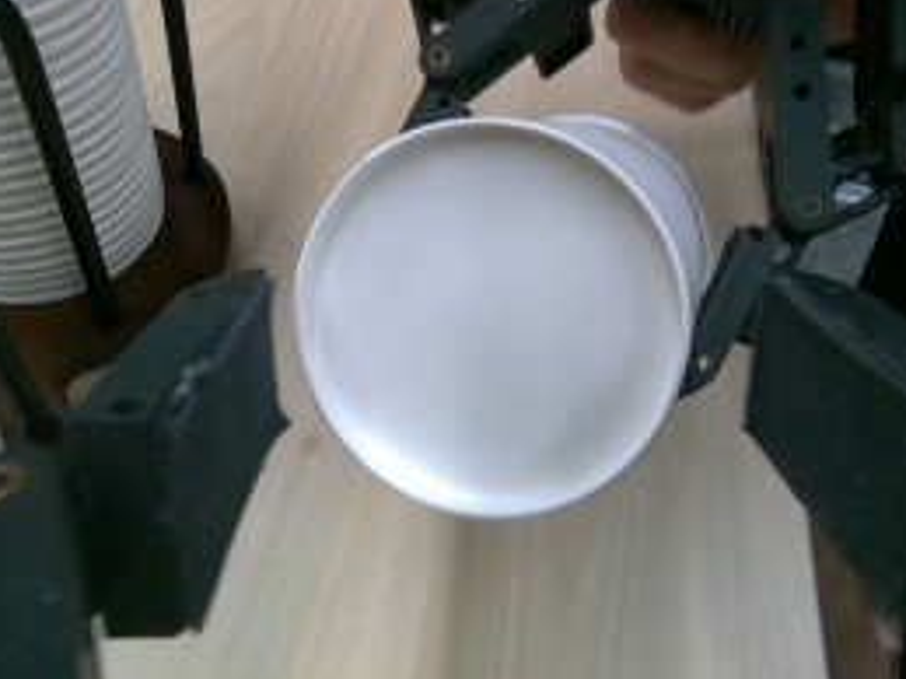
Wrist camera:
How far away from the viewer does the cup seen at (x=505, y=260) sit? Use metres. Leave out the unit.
0.107

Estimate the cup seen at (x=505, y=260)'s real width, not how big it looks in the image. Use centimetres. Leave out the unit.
5.6

